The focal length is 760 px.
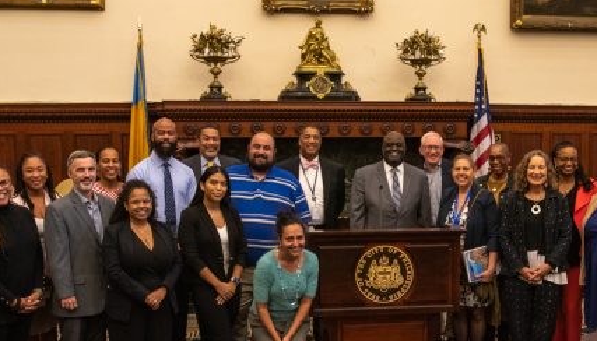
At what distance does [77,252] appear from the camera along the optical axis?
15.2 feet

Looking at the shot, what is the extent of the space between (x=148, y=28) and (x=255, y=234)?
4.25 meters

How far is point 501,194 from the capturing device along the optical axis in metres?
5.25

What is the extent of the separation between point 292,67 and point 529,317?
15.0 feet

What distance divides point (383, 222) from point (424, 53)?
3.48 metres

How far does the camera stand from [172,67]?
8582 millimetres

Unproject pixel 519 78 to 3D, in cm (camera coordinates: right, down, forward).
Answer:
(259, -107, 880)

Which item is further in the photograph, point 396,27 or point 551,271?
point 396,27

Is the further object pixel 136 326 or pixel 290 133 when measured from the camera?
pixel 290 133

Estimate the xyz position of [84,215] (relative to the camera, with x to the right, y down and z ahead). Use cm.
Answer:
(-128, 28, 467)

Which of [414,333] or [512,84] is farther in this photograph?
[512,84]

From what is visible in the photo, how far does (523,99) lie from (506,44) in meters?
0.68

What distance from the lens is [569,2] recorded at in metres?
8.67

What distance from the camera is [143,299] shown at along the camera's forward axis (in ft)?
14.6

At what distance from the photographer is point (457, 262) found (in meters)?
4.86

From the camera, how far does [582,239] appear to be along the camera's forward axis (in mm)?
5061

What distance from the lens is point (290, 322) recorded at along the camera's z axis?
4.68 metres

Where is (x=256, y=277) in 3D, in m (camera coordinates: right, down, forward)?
(-0.25, 0.65, 4.60)

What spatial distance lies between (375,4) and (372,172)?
3643mm

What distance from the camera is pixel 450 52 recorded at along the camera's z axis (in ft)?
28.7

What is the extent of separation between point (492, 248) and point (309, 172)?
5.23ft
